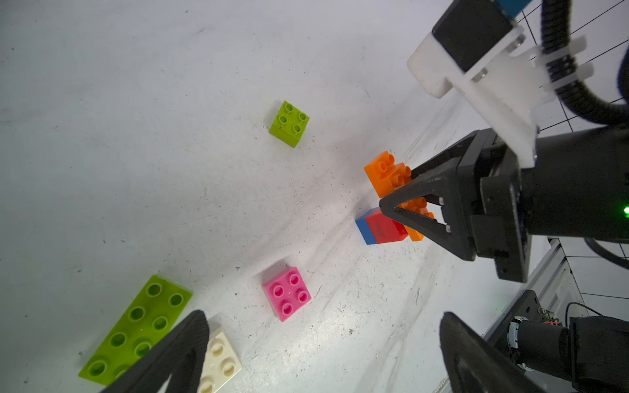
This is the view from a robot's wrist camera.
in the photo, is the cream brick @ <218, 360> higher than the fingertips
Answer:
No.
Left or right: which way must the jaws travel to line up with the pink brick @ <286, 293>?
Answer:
Left.
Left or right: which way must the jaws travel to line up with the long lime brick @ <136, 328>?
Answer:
Left.
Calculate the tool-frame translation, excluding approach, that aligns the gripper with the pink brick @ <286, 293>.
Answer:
Left: 3.4 centimeters, down: 6.8 centimeters.
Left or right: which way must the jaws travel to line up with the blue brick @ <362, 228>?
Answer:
Right.
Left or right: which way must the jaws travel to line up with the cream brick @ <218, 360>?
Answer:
Left.
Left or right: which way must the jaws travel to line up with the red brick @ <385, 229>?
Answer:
Right.
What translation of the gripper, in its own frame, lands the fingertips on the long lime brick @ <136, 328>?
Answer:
Left: 12.9 centimeters, down: 5.5 centimeters, forward: 3.4 centimeters.
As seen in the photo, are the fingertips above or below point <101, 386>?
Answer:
Above.
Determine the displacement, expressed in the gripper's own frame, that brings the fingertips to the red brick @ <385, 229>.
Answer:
Right: 6.2 centimeters, down: 4.3 centimeters, forward: 12.7 centimeters.
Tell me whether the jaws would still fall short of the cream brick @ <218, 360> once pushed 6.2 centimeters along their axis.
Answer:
No.
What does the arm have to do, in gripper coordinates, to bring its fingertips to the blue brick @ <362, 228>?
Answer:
Right: 4.3 centimeters, down: 5.8 centimeters, forward: 15.1 centimeters.
